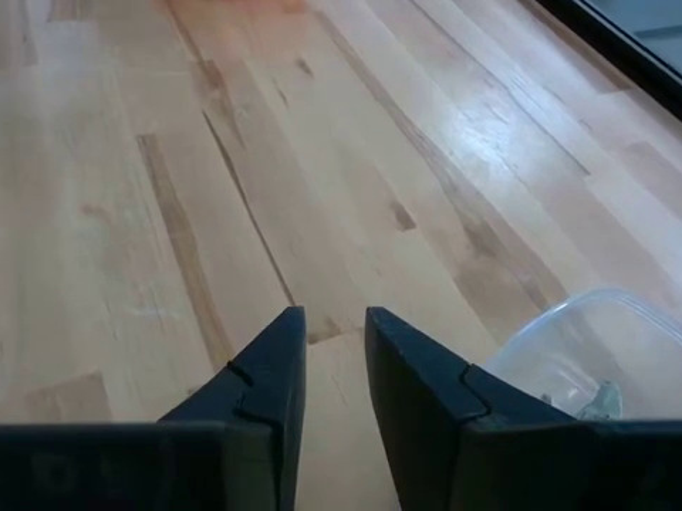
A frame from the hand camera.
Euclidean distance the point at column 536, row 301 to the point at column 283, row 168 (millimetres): 157
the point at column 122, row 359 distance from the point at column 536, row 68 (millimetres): 379
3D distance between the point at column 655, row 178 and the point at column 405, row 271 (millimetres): 214
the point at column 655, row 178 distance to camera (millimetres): 338
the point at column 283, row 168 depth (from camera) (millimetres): 271
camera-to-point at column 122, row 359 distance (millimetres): 189
